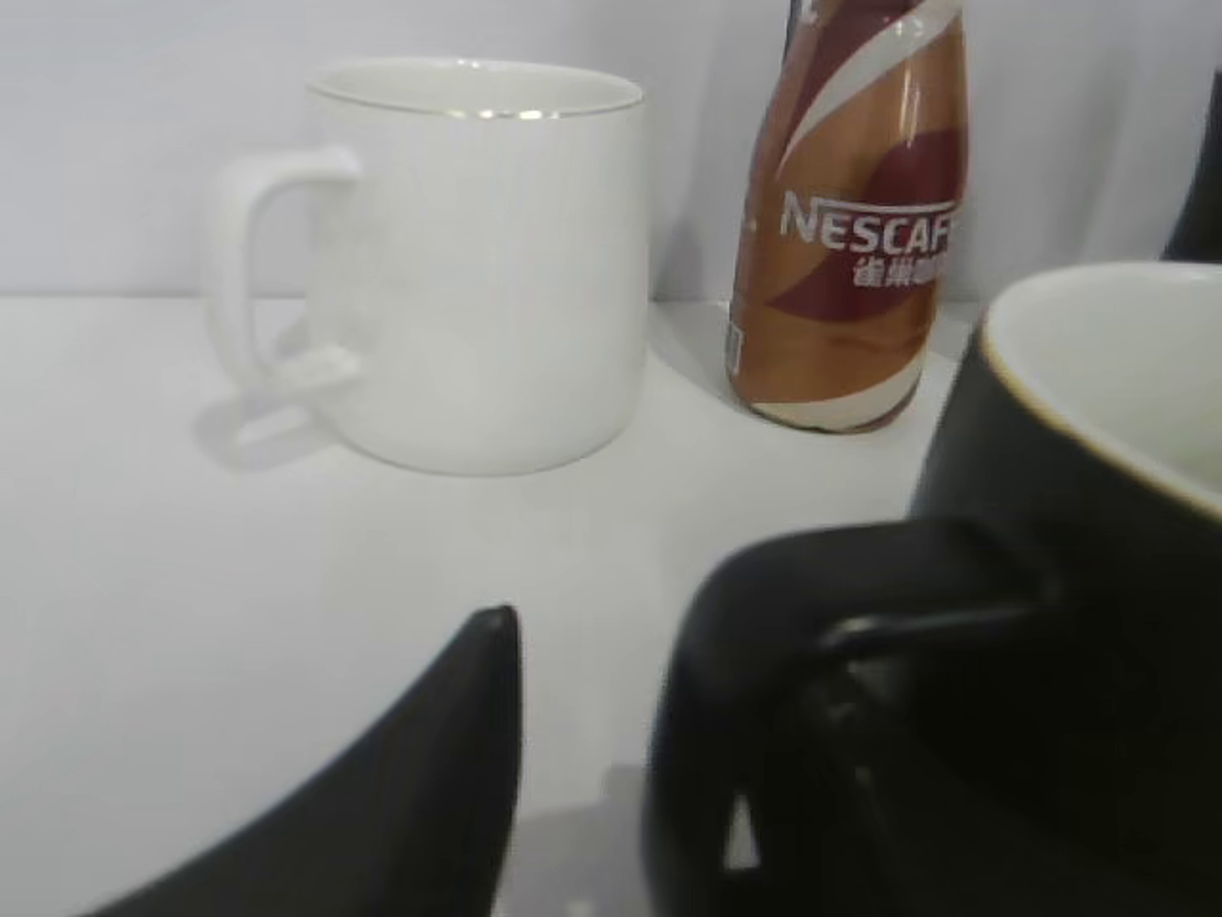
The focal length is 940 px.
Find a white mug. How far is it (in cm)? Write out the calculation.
Pixel: (478, 304)
Endpoints: (207, 267), (648, 267)
Apparent size = 648 - 207 = 441 px
True size: about 10.6 cm
Depth = focal length * true size / apparent size = 940 * 10.6 / 441 = 22.6 cm
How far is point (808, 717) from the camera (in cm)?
9.0
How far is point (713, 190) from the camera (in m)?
0.34
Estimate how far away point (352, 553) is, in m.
0.20
